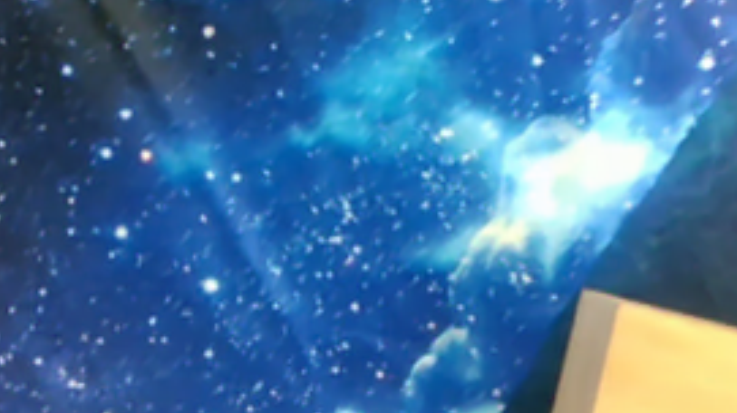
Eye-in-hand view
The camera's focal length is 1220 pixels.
Query: I'd like the distance from the camera to pixel (594, 221). In cm, please. No need to be exact. Number only.
Result: 46
Query: Tell me how far it is between pixel (605, 232) and pixel (558, 101). In cm, please. No need to be exact. Number only.
Result: 5
Query: Straight-line distance, pixel (594, 221) to pixel (643, 218)? In cm, please. No need to be exact. Number only.
Result: 2
Query: Now find how far pixel (213, 91) is from pixel (466, 42). In cm, please. No need to be exact. Number only.
Result: 10
Query: Estimate how far from the lens pixel (213, 91) is. In cm, please. No need to be exact. Number only.
Result: 45
